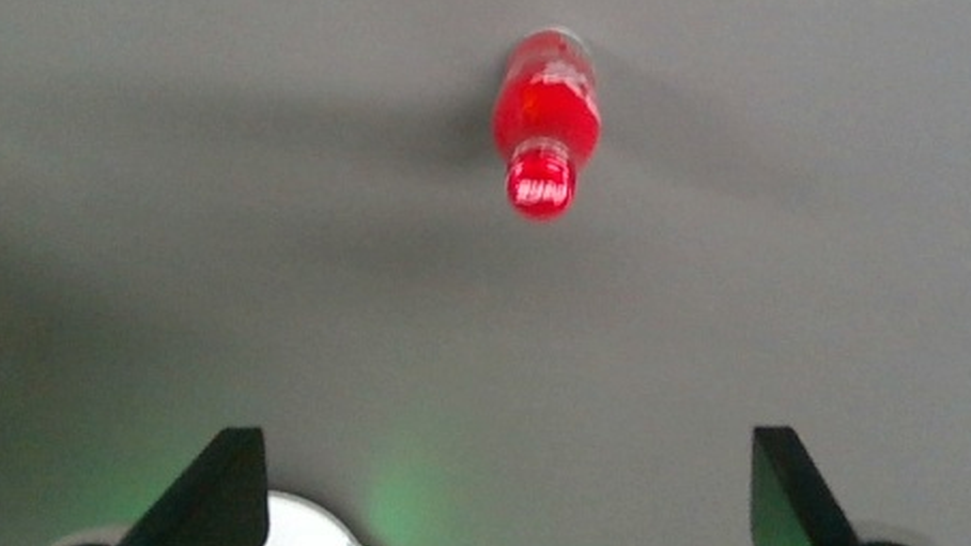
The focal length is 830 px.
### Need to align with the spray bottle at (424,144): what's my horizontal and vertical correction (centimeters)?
No spray bottle in view

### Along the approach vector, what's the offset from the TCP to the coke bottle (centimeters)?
21.4 cm

